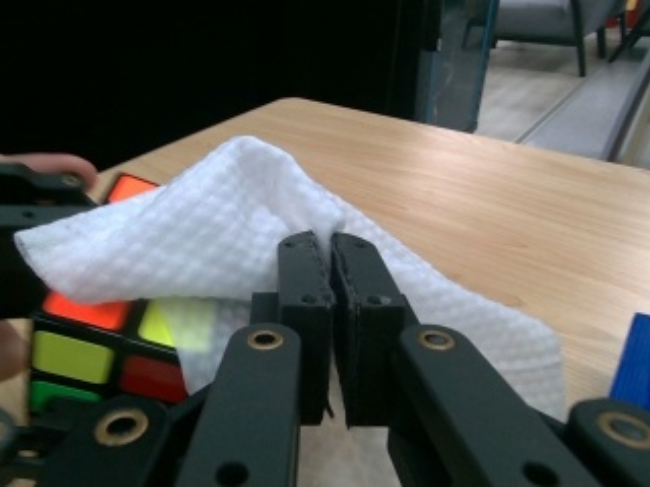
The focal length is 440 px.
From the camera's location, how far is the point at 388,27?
128.8 cm

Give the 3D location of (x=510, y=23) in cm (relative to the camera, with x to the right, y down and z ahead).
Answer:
(109.6, -131.0, 270.8)

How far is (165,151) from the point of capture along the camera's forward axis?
507mm

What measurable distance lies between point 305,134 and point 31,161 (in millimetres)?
405

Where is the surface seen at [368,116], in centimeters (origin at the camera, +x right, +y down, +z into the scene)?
(5.5, -16.3, 57.3)

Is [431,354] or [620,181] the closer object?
[431,354]

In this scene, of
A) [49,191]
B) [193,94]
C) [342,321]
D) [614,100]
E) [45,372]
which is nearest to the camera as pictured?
[342,321]

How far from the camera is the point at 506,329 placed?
115mm

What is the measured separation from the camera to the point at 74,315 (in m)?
0.104

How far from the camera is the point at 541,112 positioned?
2352 millimetres

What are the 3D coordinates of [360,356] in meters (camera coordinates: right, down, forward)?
(0.006, 0.019, 0.076)

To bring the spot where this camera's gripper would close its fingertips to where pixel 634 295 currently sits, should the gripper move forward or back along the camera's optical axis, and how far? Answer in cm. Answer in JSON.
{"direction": "forward", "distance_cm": 18.2}

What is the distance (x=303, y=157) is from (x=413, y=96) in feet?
3.550

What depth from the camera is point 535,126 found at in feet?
7.175

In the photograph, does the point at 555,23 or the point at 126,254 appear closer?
the point at 126,254

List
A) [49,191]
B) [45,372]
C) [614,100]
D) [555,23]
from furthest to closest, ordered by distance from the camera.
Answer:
[555,23] > [614,100] > [49,191] > [45,372]

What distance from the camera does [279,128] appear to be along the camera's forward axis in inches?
21.63

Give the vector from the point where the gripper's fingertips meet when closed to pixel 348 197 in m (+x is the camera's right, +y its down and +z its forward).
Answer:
(0.021, -0.048, 0.294)

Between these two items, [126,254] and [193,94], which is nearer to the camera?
[126,254]

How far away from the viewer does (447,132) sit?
0.522m

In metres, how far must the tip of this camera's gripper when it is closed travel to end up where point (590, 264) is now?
0.277

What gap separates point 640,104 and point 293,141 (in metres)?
1.362

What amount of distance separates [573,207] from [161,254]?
1.232 ft

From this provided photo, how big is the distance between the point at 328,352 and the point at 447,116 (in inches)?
74.59

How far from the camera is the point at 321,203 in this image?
11.6cm

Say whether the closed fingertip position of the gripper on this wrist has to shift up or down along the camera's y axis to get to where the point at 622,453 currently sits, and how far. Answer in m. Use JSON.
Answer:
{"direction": "down", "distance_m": 0.017}
